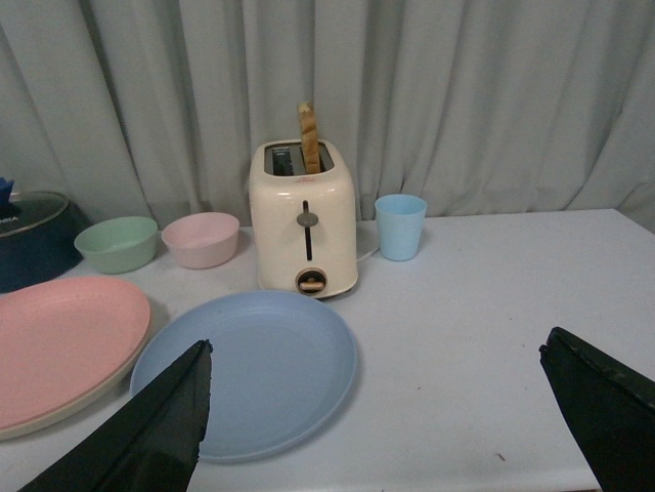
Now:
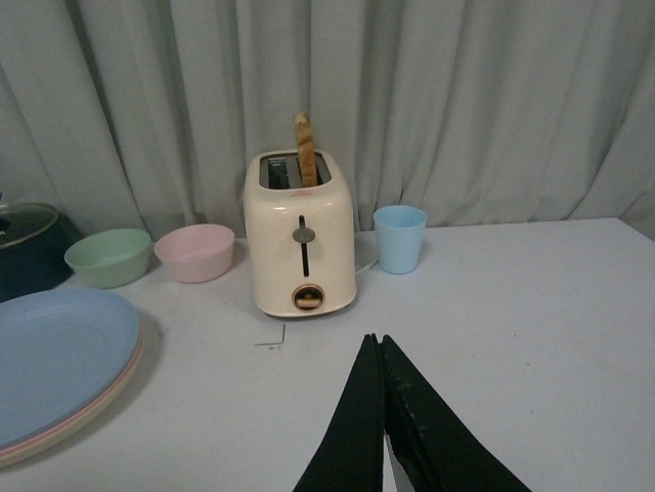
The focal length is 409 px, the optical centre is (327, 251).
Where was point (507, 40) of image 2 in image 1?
[506, 32]
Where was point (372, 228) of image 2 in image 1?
[373, 217]
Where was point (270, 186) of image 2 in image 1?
[275, 173]
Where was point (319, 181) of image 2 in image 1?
[322, 169]
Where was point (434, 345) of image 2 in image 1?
[433, 328]
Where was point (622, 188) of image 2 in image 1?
[619, 179]
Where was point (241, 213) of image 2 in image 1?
[245, 201]
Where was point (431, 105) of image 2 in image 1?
[431, 96]
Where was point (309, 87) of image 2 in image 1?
[313, 78]
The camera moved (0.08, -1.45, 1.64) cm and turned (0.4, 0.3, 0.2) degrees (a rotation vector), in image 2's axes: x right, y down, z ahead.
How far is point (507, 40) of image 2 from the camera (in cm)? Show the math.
Same point in image 1: (506, 32)
Lens distortion: small
Without the rotation = (506, 32) rotated by (-0.4, -0.3, -0.2) degrees = (502, 36)
Parallax in x = 502 - 507 = -5 px, too small to triangulate
Depth by eye ~ 56.4 cm
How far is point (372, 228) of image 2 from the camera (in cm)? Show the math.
Same point in image 1: (373, 217)
Lens distortion: small
Without the rotation = (373, 217) rotated by (-0.4, -0.3, -0.2) degrees = (371, 220)
Parallax in y = 220 - 228 = -8 px, too small to triangulate
Depth by eye ~ 72.1 cm
